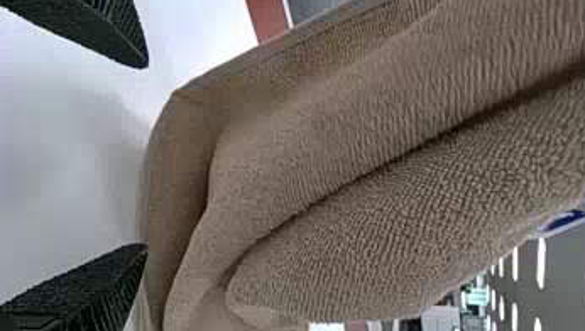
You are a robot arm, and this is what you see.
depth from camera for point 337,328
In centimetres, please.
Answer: Approximately 73.7 cm
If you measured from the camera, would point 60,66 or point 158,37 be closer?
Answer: Point 60,66
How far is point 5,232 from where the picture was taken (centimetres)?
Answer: Approximately 21.3 cm
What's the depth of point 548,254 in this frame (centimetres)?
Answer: Approximately 617.5 cm
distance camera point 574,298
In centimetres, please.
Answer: Approximately 525.6 cm
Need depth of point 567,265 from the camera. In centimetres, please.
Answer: Approximately 538.5 cm
